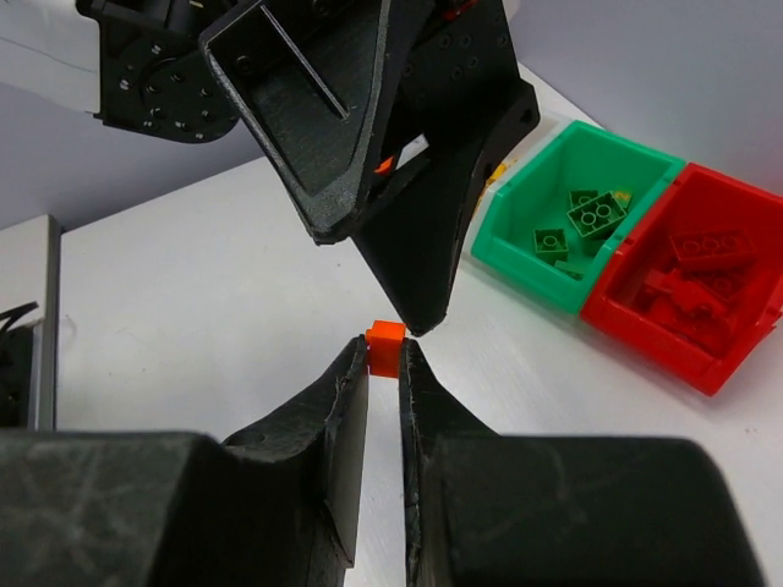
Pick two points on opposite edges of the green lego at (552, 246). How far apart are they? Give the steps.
Actual span: about 3.2 cm
Edges: (535, 246), (567, 246)
Span in pixels = 567 - 535 = 32 px
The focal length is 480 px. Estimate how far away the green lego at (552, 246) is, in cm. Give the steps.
Depth = focal length * actual span / span in pixels = 480 * 3.2 / 32 = 48.0 cm
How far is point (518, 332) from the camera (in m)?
0.456
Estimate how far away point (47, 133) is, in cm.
58.4
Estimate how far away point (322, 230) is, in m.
0.116
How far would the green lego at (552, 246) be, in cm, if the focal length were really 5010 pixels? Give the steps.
Depth = focal length * actual span / span in pixels = 5010 * 3.2 / 32 = 501.0 cm
